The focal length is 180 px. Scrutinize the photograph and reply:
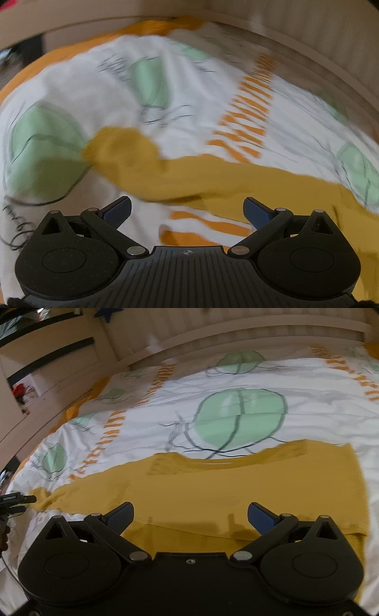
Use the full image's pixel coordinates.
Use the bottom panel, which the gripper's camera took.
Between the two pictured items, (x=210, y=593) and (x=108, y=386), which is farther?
(x=108, y=386)

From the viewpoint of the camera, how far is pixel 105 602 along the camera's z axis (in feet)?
0.11

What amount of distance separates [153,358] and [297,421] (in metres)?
1.12

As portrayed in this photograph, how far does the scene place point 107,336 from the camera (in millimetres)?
989

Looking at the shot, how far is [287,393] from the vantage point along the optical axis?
0.35 metres

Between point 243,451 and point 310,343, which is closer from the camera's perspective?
point 243,451

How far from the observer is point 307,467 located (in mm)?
203

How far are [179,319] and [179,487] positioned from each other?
3.602 ft

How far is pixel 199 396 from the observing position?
475 millimetres

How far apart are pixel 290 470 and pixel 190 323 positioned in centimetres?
108.7

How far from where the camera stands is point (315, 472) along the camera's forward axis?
0.19 metres

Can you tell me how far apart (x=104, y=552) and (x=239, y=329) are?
3.682 ft

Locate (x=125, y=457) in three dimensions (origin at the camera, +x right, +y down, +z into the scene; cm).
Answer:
(-15.5, -1.2, 39.8)

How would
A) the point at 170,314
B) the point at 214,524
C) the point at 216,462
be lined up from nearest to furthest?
1. the point at 214,524
2. the point at 216,462
3. the point at 170,314

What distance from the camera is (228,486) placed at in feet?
0.78

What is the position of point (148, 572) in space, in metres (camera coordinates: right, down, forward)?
(-0.014, 0.036, 0.048)

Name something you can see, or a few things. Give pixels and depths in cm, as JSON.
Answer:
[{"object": "bed sheet", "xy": [236, 379], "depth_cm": 53.7}, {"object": "mustard-yellow knit sweater", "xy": [236, 488], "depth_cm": 23.2}, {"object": "wooden bed rail", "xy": [236, 327], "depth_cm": 77.0}]

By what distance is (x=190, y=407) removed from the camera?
0.47m
